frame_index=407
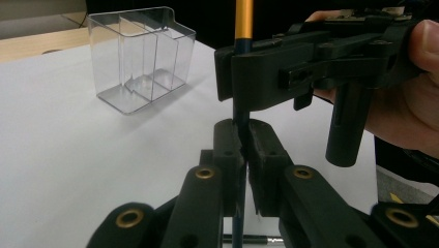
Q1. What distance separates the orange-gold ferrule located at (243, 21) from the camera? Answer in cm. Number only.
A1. 8.5

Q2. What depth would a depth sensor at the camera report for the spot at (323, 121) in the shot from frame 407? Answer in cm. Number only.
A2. 38.9

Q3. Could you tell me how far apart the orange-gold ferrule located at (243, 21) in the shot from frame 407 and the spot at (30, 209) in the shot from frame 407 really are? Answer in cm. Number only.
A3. 20.7

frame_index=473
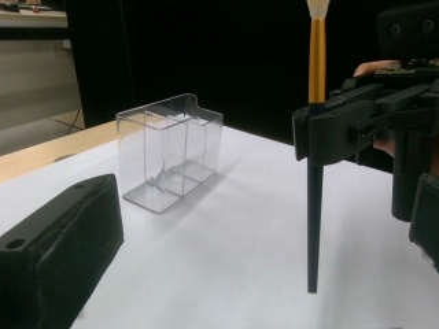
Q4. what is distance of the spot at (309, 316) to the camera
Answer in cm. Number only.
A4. 23.2

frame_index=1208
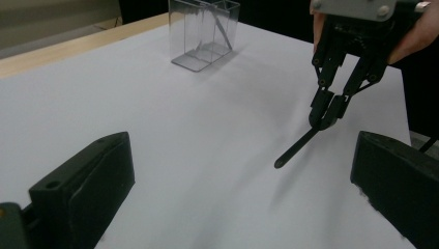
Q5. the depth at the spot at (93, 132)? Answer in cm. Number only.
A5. 24.2

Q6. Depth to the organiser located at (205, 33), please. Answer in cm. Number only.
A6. 33.5

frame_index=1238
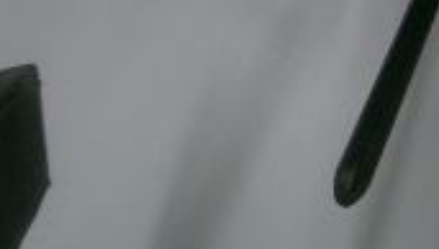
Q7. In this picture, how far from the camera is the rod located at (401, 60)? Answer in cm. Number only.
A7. 13.3

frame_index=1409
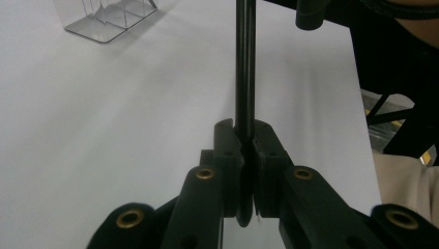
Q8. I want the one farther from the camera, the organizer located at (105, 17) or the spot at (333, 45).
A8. spot at (333, 45)

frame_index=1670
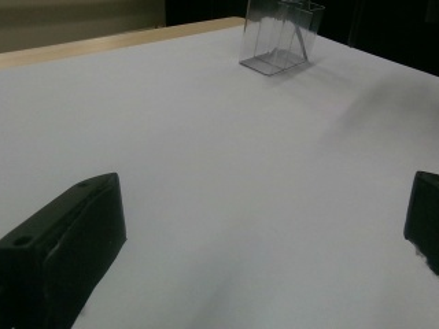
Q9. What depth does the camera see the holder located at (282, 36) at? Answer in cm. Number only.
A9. 39.7

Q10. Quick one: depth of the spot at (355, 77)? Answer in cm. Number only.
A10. 47.0

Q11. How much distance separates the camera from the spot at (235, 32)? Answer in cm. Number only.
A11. 56.0

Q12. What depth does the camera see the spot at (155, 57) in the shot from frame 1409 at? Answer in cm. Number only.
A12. 26.1

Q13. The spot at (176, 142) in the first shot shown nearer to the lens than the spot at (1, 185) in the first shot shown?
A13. no

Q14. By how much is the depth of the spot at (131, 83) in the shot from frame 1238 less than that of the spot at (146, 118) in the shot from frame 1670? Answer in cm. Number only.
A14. 11.5

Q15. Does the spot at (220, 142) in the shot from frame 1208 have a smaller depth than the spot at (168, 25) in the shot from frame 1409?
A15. yes

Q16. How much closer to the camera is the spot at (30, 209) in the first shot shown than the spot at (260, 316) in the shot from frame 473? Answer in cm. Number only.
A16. 5.6

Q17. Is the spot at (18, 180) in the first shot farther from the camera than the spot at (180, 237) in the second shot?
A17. no

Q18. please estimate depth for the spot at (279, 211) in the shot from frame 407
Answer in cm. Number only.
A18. 6.2

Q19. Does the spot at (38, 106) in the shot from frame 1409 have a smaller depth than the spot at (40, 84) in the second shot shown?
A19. yes

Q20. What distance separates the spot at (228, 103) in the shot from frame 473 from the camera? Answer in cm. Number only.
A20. 107.0

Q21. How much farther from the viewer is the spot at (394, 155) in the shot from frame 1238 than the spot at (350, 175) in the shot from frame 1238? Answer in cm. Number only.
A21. 6.2

